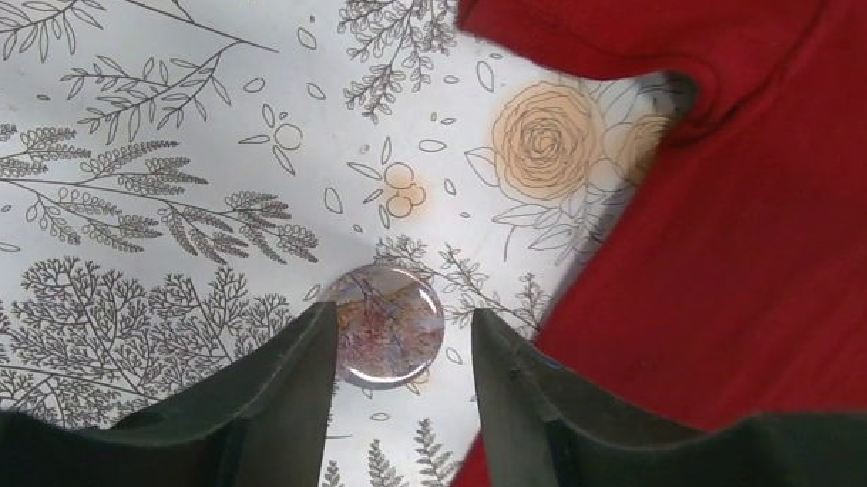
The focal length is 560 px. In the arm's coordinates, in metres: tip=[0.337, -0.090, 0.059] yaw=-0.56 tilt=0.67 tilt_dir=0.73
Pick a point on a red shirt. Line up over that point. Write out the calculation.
Red shirt: at (723, 304)
Where the gripper would land: (379, 279)
Offset right in the image ≈ 0.134 m
Offset up in the image ≈ -0.018 m
Image right, in the arm's axes = (cos(yaw), sin(yaw)) = (cos(-0.56), sin(-0.56)) = (0.847, -0.531)
Image up, in the arm's axes = (-sin(yaw), cos(yaw)) = (0.531, 0.847)
Move = offset right * image right + offset up * image up = 0.134 * (0.847, -0.531) + (-0.018) * (0.531, 0.847) = (0.104, -0.086) m
Goal = tip + move = (0.337, -0.090) + (0.104, -0.086) = (0.441, -0.176) m
Length of the move = sqrt(0.104^2 + (-0.086)^2) = 0.135 m
Lined up before moving (within 0.02 m)? 0.135 >= 0.02, so no
